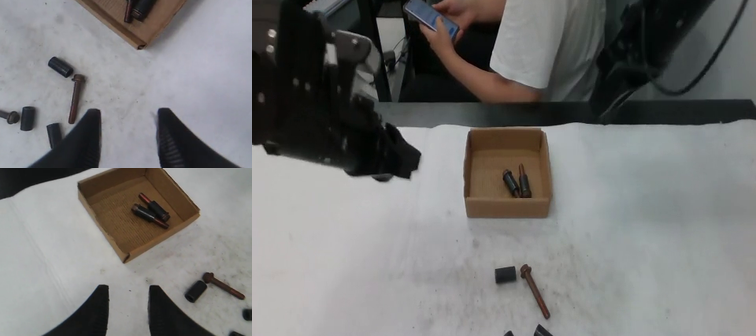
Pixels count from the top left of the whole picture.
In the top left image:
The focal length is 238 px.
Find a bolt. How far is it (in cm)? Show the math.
Location: (76, 98)
Edges: (74, 121), (79, 74)
Size in pixels = √((79 − 74)² + (121 − 74)²) = 47 px
Real size ≈ 7.1 cm
Distance = focal length × real size ÷ size in pixels = 238 × 7.1 ÷ 47 = 36.0 cm
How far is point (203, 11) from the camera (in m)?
0.323
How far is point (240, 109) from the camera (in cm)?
31.2
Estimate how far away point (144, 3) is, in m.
0.322
